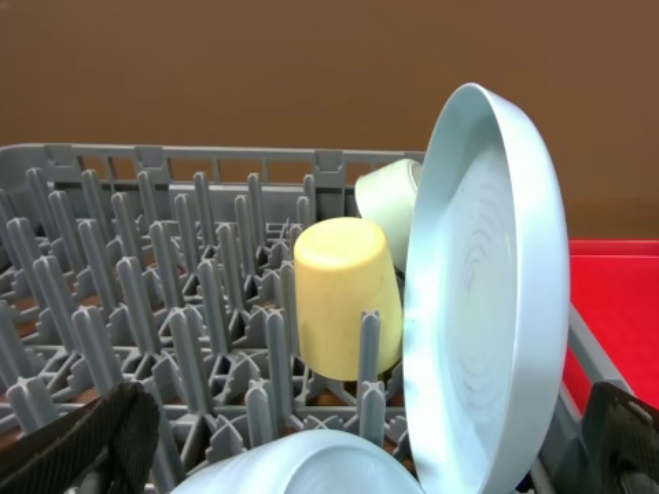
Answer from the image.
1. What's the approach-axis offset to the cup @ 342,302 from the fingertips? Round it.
Roughly 6in ahead of the tips.
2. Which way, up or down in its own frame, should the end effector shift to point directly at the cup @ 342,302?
Move down.
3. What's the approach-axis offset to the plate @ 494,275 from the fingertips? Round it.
Roughly 5in ahead of the tips.
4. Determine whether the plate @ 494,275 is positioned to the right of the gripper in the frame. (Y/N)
Y
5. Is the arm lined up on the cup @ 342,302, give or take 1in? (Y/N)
N
